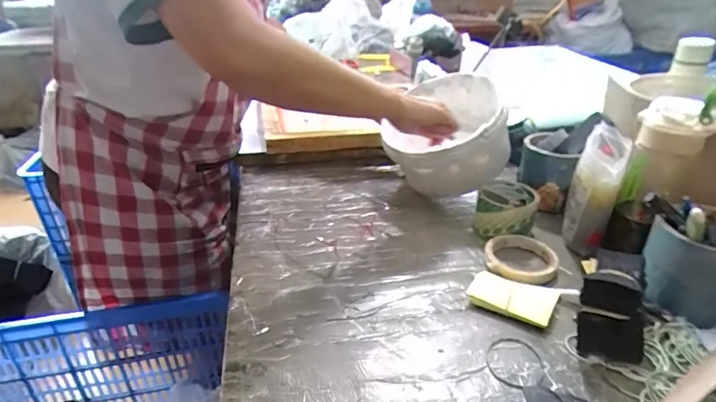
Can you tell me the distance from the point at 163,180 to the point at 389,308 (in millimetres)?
412

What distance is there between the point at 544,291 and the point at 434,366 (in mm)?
175

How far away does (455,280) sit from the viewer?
0.570 metres

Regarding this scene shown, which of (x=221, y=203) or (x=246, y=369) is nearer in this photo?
(x=246, y=369)

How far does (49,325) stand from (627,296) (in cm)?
86.1

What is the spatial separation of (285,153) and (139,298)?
36.9 cm

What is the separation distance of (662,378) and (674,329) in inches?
2.74

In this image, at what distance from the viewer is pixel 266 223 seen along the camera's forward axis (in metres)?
0.682

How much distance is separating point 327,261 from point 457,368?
0.745ft

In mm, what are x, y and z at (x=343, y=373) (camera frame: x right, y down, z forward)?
(-15, 173, 444)

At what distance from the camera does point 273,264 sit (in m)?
0.594

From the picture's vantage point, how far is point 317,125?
1.047 meters

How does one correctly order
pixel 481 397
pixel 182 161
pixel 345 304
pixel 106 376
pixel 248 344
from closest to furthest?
1. pixel 481 397
2. pixel 248 344
3. pixel 345 304
4. pixel 182 161
5. pixel 106 376

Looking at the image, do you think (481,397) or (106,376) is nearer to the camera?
(481,397)

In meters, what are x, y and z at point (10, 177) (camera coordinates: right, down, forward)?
(-1.847, -0.125, 2.347)

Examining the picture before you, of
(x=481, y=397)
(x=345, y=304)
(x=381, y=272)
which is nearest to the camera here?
(x=481, y=397)

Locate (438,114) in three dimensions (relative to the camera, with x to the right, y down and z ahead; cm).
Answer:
(11.0, -11.8, 60.1)

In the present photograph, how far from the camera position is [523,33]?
2.499 metres

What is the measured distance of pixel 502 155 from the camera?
728 mm

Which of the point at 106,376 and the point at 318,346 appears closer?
the point at 318,346

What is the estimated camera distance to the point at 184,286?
77.6 cm

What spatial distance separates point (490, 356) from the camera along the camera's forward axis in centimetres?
46.3

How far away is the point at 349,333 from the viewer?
48.9 centimetres
